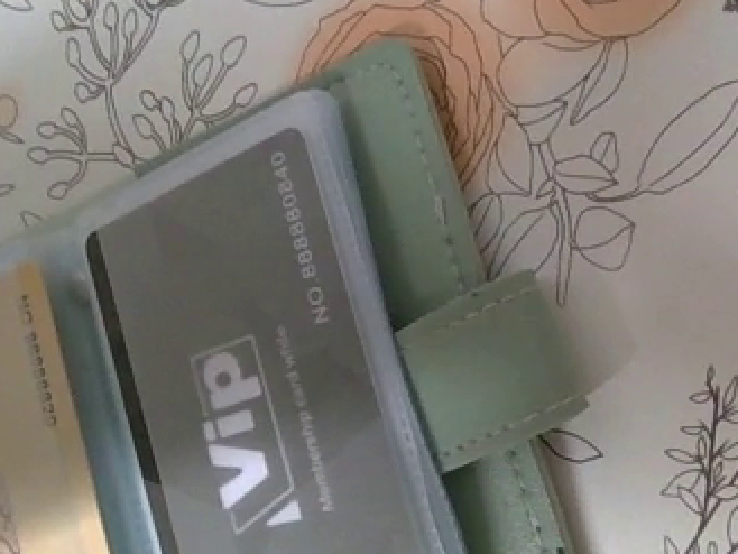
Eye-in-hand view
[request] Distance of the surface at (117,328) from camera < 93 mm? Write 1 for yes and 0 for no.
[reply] 0
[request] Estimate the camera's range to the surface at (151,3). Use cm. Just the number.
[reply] 16.9
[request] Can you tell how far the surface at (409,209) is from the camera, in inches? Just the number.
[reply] 5.3
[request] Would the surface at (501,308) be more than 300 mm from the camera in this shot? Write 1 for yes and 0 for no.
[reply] 0
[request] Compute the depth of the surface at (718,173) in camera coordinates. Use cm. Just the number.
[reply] 11.7
